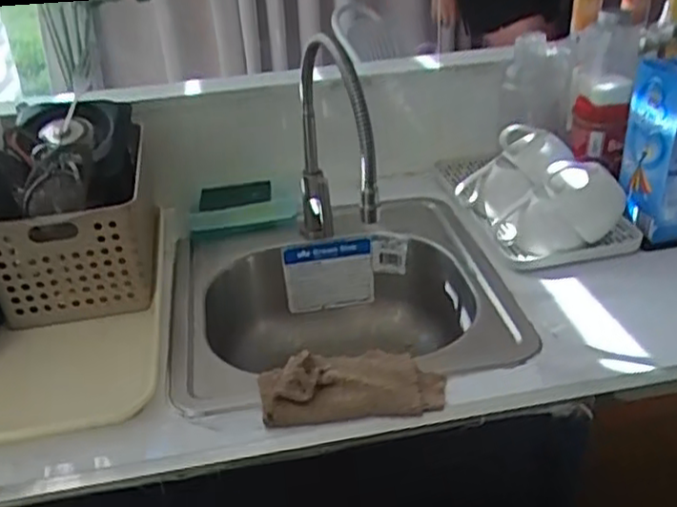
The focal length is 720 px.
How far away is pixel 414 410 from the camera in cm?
64.5

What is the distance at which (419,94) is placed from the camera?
99.0 cm

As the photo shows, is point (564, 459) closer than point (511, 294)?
Yes

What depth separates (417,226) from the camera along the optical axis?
975 mm

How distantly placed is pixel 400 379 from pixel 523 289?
0.700ft

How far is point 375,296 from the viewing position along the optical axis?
95.8 centimetres

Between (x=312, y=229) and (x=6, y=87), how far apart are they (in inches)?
57.04

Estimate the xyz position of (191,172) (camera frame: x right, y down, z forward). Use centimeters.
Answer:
(-19.6, -10.9, 95.3)

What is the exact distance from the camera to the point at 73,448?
63.3 cm

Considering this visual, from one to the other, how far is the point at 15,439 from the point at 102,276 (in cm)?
19.3

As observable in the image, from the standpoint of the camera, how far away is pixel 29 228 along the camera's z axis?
702 millimetres

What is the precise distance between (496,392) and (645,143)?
368 millimetres

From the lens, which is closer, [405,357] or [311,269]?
[405,357]

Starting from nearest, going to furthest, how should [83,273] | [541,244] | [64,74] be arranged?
[83,273] → [541,244] → [64,74]

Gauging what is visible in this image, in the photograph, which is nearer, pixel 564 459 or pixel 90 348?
pixel 564 459

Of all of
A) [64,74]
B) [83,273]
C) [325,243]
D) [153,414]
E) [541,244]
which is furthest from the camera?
[64,74]

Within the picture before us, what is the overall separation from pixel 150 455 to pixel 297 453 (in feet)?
0.417

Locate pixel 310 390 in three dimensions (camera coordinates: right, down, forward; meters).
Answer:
(-0.025, 0.123, 0.644)

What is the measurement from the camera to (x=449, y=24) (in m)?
2.291

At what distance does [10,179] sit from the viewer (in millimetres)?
719

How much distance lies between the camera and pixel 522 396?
0.654 m

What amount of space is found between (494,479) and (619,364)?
0.164 meters

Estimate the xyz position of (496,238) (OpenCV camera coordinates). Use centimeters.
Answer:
(18.9, -1.8, 85.6)
